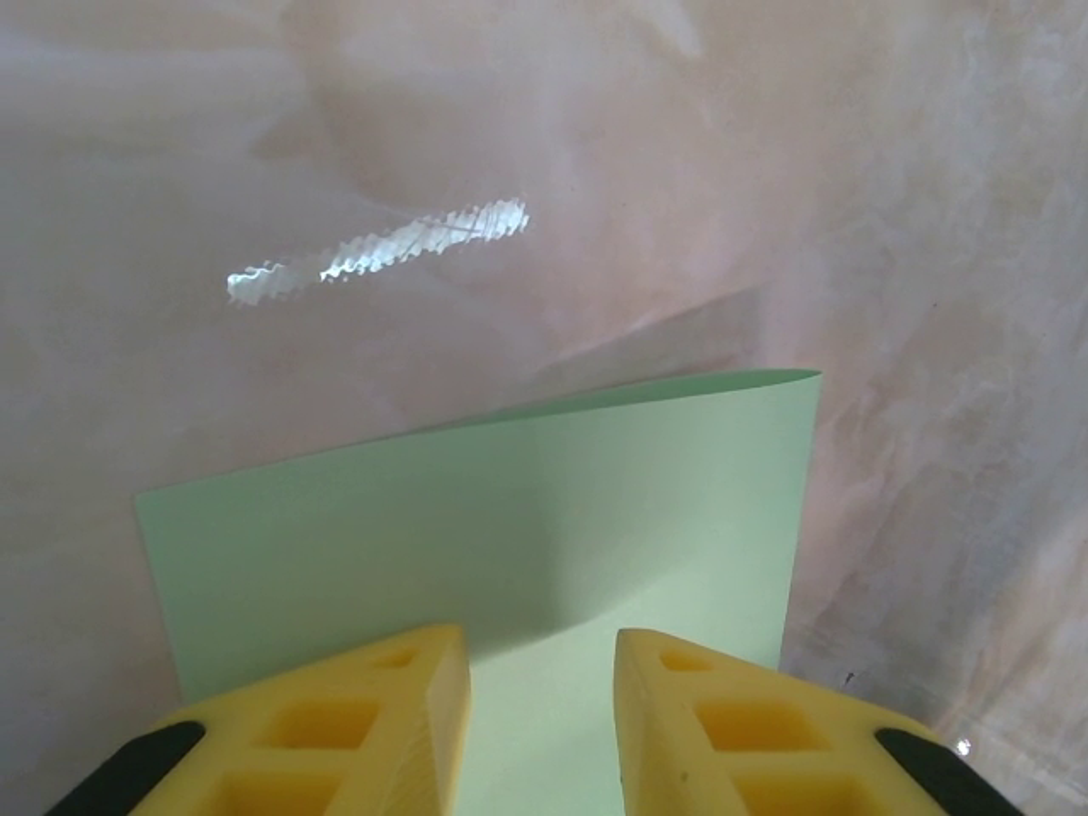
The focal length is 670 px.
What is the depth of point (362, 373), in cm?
7.7
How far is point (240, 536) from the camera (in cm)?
7.4
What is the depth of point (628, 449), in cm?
9.7
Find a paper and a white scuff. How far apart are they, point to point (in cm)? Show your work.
Paper: pixel (546, 527), depth ≈ 9.3 cm
White scuff: pixel (500, 220), depth ≈ 8.3 cm
Offset in the image plane ≈ 4.0 cm
Depth offset = 9.3 − 8.3 = 1.0 cm
Straight-line distance = √(offset in the image plane² + depth offset²) = √(4.0² + 1.0²) = 4.1 cm
